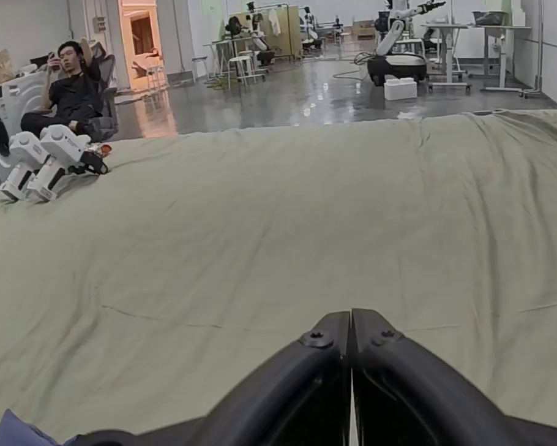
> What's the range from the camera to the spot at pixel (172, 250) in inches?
21.1 inches
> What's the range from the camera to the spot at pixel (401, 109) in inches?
111.1 inches
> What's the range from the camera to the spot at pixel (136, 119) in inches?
175.3 inches
